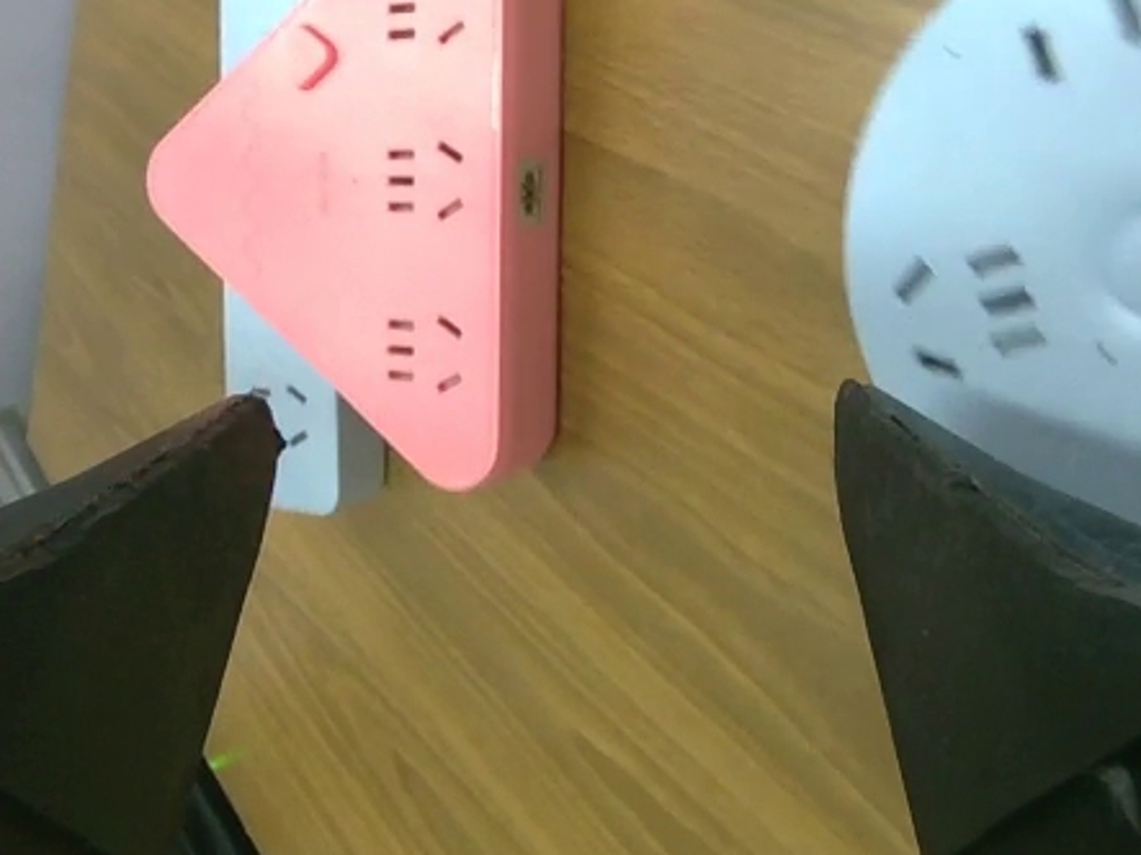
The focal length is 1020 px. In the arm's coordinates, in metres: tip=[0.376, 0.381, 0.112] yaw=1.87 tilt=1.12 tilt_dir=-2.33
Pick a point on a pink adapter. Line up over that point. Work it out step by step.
Pink adapter: pixel (361, 178)
Going straight down, the gripper lands at: (850, 382)
Gap right in the picture ≈ -0.108 m
Gap up in the picture ≈ 0.048 m
Picture right, in the arm's axes = (cos(yaw), sin(yaw)) = (cos(1.87), sin(1.87)) = (-0.295, 0.956)
Picture up, in the arm's axes = (-sin(yaw), cos(yaw)) = (-0.956, -0.295)
Move = gap right × picture right + gap up × picture up = -0.108 × (-0.295, 0.956) + 0.048 × (-0.956, -0.295) = (-0.014, -0.117) m
Target = tip + move = (0.376, 0.381) + (-0.014, -0.117) = (0.362, 0.264) m
Distance to move = √((-0.014)² + (-0.117)²) = 0.118 m
Lined up before moving (within 0.02 m)? 0.118 ≥ 0.02, so no
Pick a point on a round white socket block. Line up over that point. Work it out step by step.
Round white socket block: pixel (1129, 197)
Going straight down, the gripper lands at: (850, 382)
Gap right in the picture ≈ 0.065 m
Gap up in the picture ≈ 0.029 m
Picture right, in the arm's axes = (cos(yaw), sin(yaw)) = (cos(1.87), sin(1.87)) = (-0.295, 0.956)
Picture up, in the arm's axes = (-sin(yaw), cos(yaw)) = (-0.956, -0.295)
Move = gap right × picture right + gap up × picture up = 0.065 × (-0.295, 0.956) + 0.029 × (-0.956, -0.295) = (-0.047, 0.054) m
Target = tip + move = (0.376, 0.381) + (-0.047, 0.054) = (0.329, 0.435) m
Distance to move = √((-0.047)² + 0.054²) = 0.072 m
Lined up before moving (within 0.02 m)? 0.072 ≥ 0.02, so no
